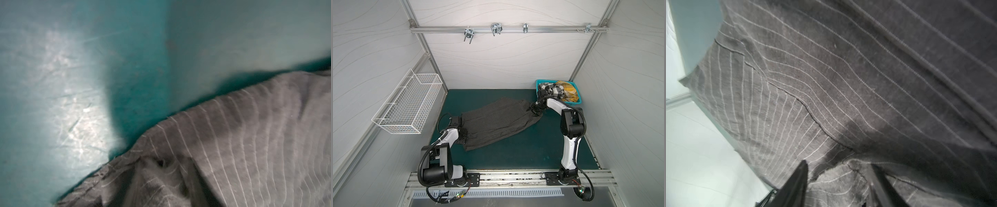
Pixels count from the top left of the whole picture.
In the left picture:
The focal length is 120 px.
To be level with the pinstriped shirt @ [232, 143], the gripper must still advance 1.1 centimeters.
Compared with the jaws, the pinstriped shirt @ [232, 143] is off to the right.
